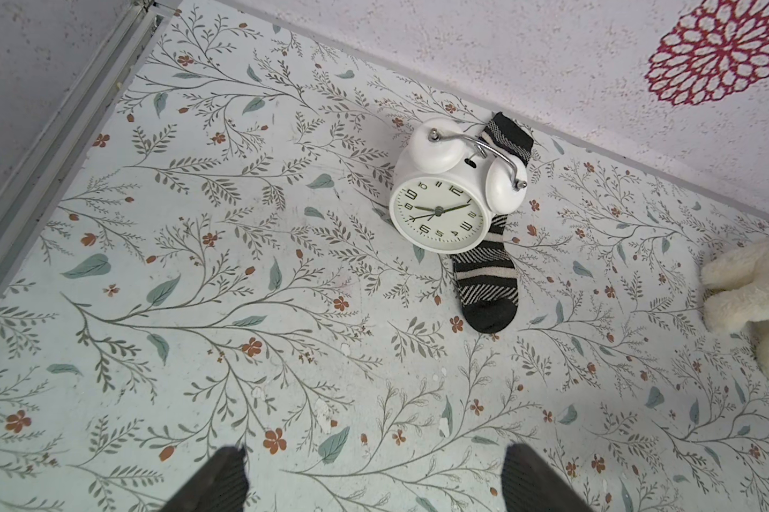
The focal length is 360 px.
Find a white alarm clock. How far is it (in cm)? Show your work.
Pixel: (460, 181)
Edges: (397, 162), (493, 216)
Size in pixels = √((493 - 397)² + (216 - 162)²) = 110 px
Real size ≈ 10.2 cm
Depth = focal length × real size / size in pixels = 360 × 10.2 / 110 = 33.4 cm
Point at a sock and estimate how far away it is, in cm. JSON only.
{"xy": [485, 269], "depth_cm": 41.1}
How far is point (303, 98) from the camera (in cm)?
43.7
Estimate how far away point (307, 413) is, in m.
0.311
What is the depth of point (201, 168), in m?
0.365
